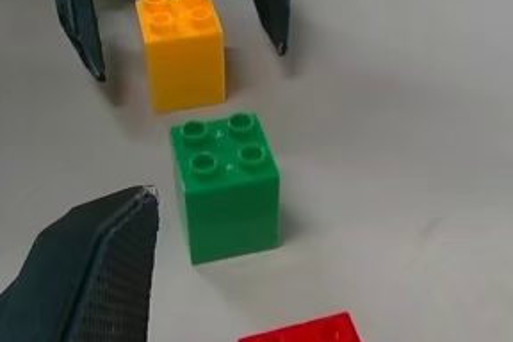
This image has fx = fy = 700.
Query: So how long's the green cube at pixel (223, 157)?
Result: 46 mm.
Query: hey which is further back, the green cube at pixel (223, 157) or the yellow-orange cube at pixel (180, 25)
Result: The yellow-orange cube.
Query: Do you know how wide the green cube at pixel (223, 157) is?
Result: 31 mm.
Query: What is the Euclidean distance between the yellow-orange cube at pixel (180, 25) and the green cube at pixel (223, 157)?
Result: 73 mm.
